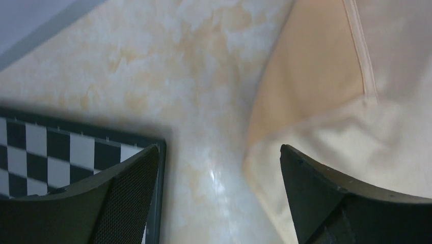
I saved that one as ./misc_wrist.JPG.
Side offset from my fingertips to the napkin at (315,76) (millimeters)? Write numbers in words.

eighty-one millimetres to the right

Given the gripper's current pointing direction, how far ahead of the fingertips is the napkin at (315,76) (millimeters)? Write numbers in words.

sixty-seven millimetres

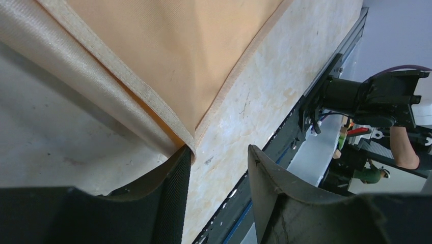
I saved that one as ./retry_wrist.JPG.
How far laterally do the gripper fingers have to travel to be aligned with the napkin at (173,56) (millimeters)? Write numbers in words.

twenty-eight millimetres to the left

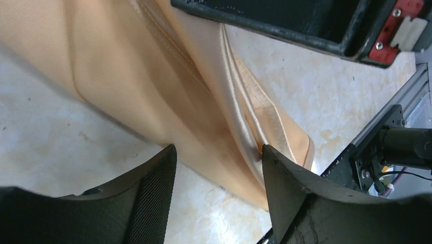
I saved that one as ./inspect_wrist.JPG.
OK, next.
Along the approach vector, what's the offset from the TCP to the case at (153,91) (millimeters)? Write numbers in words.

thirty-three millimetres

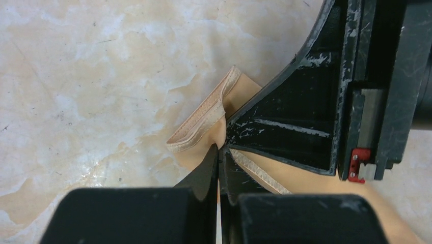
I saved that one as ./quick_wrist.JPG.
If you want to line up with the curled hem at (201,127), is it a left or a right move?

left

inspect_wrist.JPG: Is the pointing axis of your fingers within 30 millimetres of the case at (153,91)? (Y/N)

N

